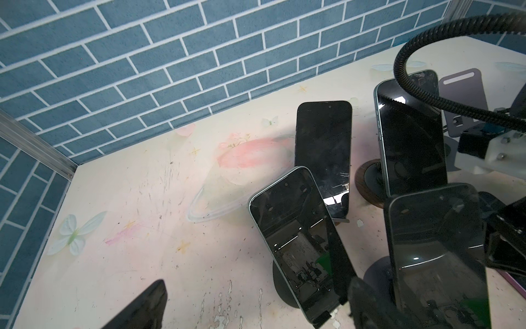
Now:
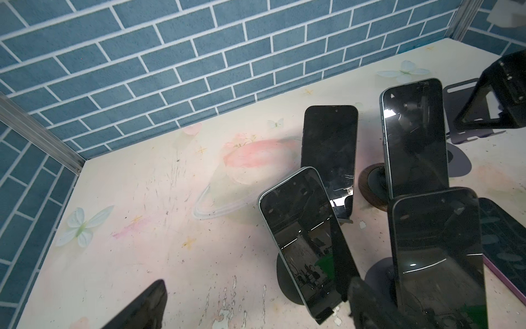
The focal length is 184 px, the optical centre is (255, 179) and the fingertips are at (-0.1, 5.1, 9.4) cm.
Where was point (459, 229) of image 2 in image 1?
[459, 224]
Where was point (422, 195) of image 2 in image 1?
[419, 193]
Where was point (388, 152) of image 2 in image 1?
[384, 147]
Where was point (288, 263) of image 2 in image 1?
[286, 263]
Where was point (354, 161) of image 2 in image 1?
[349, 158]
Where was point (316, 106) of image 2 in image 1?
[308, 103]
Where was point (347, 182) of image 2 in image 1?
[343, 180]
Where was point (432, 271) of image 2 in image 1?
[432, 265]
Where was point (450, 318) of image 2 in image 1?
[452, 308]
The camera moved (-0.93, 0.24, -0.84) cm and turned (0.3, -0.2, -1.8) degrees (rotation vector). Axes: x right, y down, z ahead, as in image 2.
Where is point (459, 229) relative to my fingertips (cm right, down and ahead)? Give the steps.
In image 1: (459, 224)
Lens distortion: small
With the camera's turn undone = (459, 224) rotated by (-0.3, 0.2, 1.8) degrees = (459, 232)
Shift in y = 232 - 229 = 3 px, too small to triangulate
Estimated depth ~ 15.8 cm
Right of the camera ~ 17.5 cm
Down from the camera ~ 3.9 cm
From the fingertips = (right, down, depth) - fingertips = (17.5, 3.9, 15.8) - (-0.1, 5.1, 9.4) = (17.6, -1.2, 6.4) cm
Between the fingers? no
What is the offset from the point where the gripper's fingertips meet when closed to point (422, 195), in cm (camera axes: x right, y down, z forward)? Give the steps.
In image 1: (419, 193)
Lens distortion: small
With the camera's turn undone = (419, 193) rotated by (-0.3, 0.2, 1.8) degrees = (420, 199)
Shift in y = 199 - 195 = 4 px, too small to triangulate
Estimated depth ~ 15.9 cm
Right of the camera = (x - centre x) * depth / focal length = (422 - 255) * 15.9 / 184 = 14.4 cm
Down from the camera = (y - centre y) * depth / focal length = (195 - 179) * 15.9 / 184 = 1.4 cm
From the fingertips = (right, down, depth) - fingertips = (14.4, 1.4, 15.9) - (-0.1, 5.1, 9.4) = (14.5, -3.7, 6.5) cm
Between the fingers? no
